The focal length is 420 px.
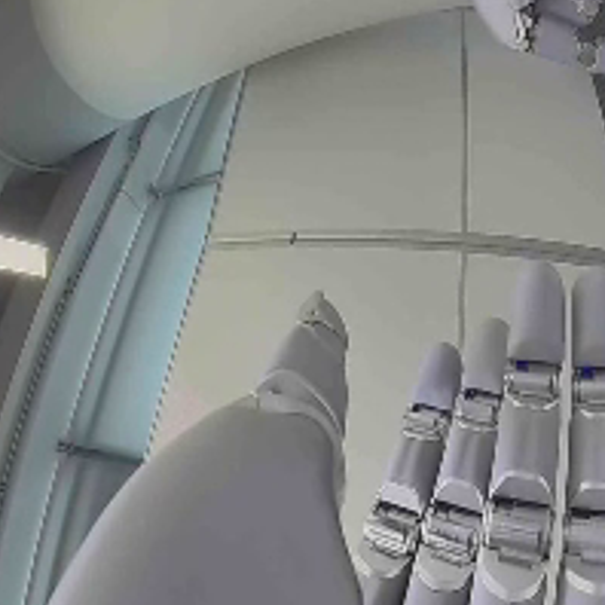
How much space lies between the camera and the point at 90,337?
2.065 meters

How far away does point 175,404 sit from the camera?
1.320 metres

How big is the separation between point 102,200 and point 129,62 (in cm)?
81.8

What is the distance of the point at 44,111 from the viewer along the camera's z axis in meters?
1.545

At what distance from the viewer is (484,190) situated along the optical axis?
1135 mm

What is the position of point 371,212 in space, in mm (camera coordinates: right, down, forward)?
(205, -223, 1268)

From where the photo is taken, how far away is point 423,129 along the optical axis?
1.303 m

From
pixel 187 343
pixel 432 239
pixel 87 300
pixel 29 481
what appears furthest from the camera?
pixel 87 300

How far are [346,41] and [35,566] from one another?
2.420 meters

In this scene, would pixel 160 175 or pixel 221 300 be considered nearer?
pixel 221 300

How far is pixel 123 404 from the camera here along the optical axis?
1.903 metres

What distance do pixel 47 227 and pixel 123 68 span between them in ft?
2.643

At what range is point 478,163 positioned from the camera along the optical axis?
117.4 centimetres

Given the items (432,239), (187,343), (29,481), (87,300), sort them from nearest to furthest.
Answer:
(432,239) < (187,343) < (29,481) < (87,300)

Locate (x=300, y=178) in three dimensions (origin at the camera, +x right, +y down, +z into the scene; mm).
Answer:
(-6, -343, 1444)

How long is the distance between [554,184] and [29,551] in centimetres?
248.5

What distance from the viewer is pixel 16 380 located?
1584 mm

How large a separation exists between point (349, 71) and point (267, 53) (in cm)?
31.0

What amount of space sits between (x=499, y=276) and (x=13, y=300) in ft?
6.517

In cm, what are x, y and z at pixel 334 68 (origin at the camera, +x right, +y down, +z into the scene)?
(12.1, -73.9, 158.7)

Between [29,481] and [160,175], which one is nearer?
[29,481]

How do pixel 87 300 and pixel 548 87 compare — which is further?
pixel 87 300

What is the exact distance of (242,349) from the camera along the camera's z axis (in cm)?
128.3
